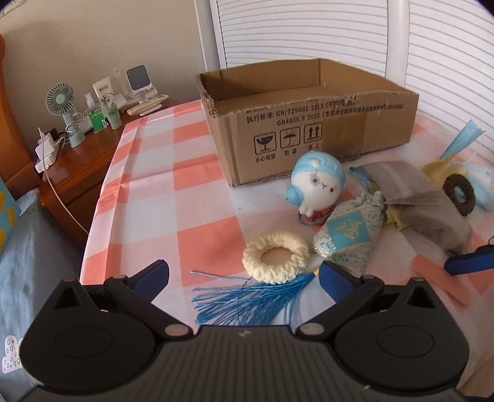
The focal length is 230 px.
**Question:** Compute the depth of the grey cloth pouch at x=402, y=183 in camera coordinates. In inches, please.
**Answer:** It's 6.3in away.

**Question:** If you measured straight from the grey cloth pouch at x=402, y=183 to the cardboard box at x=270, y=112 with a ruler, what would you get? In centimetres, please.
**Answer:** ~12.7cm

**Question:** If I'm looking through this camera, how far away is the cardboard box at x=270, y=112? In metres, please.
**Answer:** Maybe 0.176m.

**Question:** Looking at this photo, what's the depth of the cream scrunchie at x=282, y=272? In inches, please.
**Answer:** The camera is 5.8in from the cream scrunchie at x=282, y=272.

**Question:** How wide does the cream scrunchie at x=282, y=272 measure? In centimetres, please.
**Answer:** 4.6cm, roughly.

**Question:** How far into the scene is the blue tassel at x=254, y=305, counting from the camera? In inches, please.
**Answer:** Roughly 5.6in from the viewpoint.

